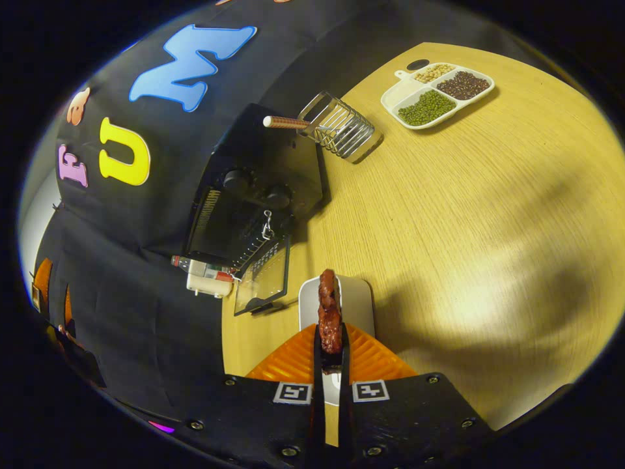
What's the range from the camera to point (327,303)?
1) 10.8 centimeters
2) 5.0 centimeters
Answer: 1) 10.8 centimeters
Depth reading at point (331,281)?
1) 11.5 centimeters
2) 7.4 centimeters
3) 17.8 centimeters
Answer: 1) 11.5 centimeters
Which is closer to the camera if you compare point (193,124) and point (301,249)?
1) point (301,249)
2) point (193,124)
Answer: 1) point (301,249)
